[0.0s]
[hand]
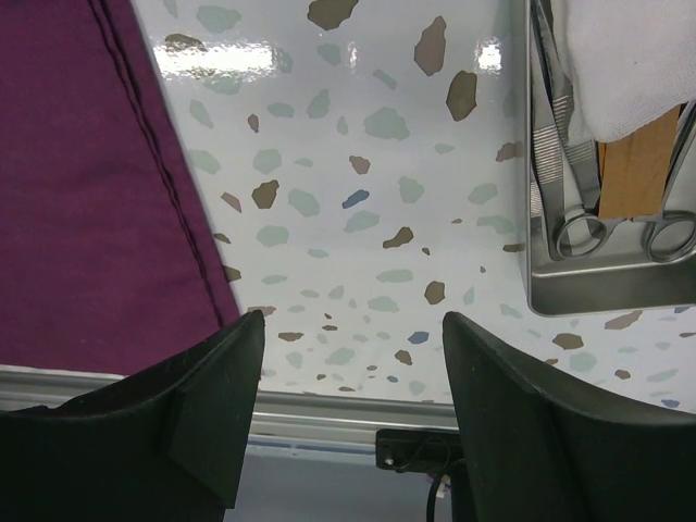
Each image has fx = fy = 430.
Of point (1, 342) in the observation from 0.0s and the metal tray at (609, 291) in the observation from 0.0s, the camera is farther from point (1, 342) in the observation from 0.0s.
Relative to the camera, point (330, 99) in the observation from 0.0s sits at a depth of 18.1 centimetres.
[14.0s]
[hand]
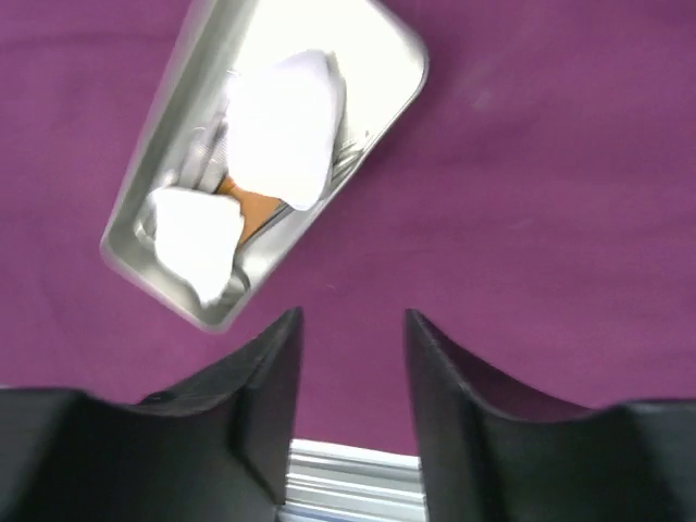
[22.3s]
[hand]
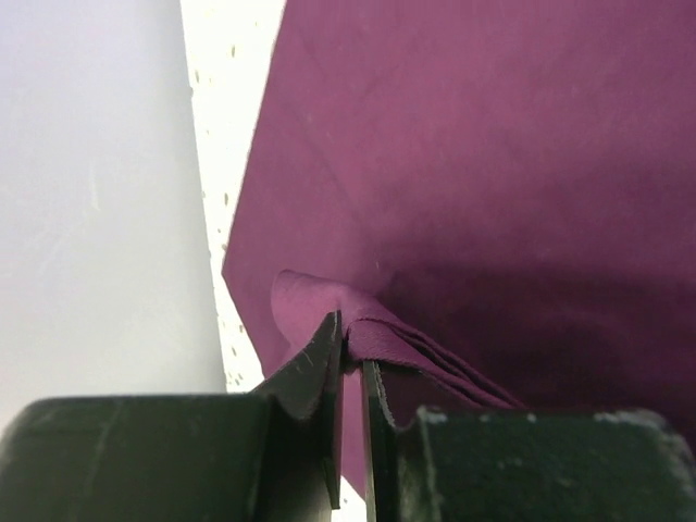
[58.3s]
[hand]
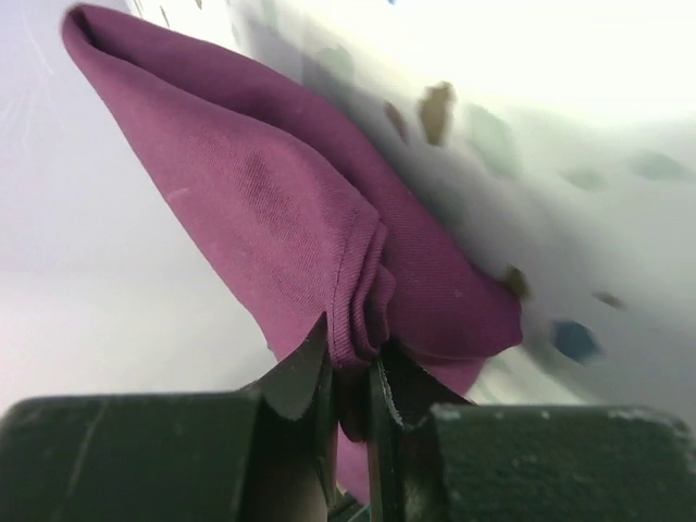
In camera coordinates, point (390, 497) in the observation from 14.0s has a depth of 36.5 centimetres.
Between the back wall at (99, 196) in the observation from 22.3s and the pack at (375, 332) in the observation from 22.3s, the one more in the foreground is the pack.
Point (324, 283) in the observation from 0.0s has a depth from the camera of 26.2 centimetres.
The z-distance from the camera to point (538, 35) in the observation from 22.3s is 15.9 centimetres.
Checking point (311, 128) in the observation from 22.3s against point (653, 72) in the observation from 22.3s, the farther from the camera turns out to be point (311, 128) in the observation from 22.3s.
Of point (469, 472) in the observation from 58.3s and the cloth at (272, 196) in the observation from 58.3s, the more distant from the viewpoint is the cloth at (272, 196) in the observation from 58.3s.
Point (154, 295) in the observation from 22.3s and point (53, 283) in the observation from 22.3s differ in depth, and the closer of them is point (53, 283) in the observation from 22.3s.
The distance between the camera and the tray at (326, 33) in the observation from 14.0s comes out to 17.8 centimetres.
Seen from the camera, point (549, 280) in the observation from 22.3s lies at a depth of 18.4 centimetres.
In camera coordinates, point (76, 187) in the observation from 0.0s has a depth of 22.6 centimetres.
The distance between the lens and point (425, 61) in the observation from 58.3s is 10.4 centimetres.
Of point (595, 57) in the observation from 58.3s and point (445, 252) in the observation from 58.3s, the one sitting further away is point (445, 252) in the observation from 58.3s.
